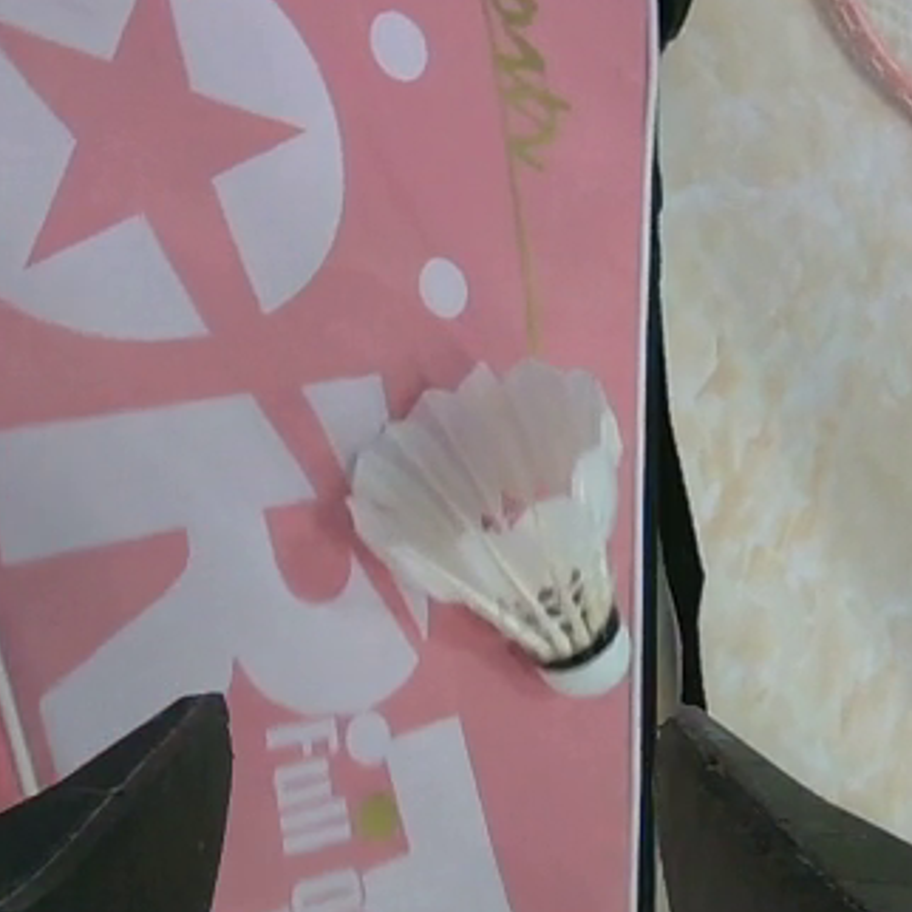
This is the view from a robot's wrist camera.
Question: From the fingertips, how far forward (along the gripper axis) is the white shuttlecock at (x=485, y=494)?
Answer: Approx. 9.1 cm.

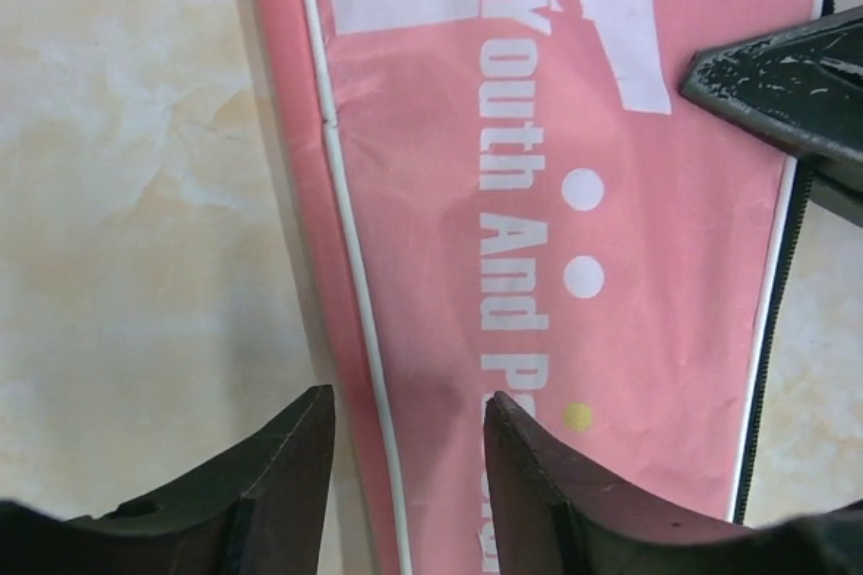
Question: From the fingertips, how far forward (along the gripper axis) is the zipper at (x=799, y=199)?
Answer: Approx. 6.2 cm.

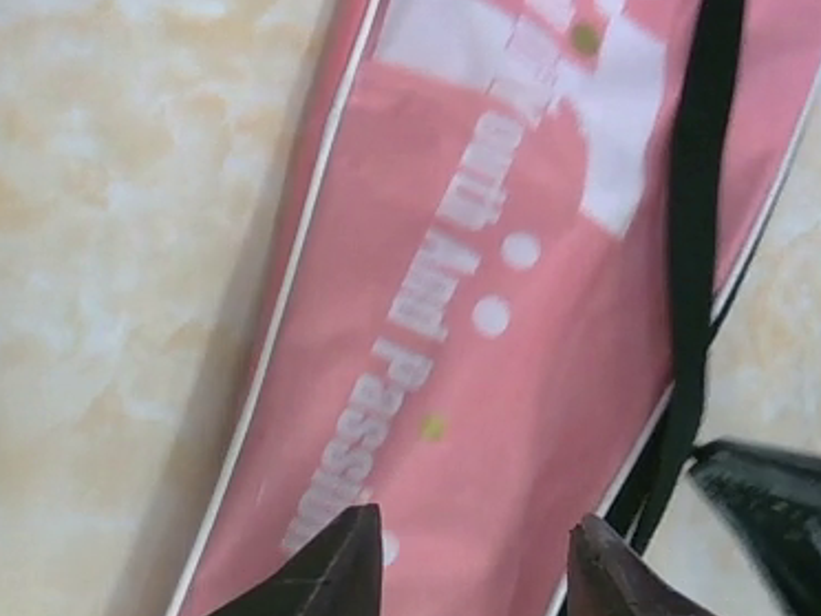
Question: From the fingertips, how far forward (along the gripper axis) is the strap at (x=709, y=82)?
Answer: Approx. 22.9 cm.

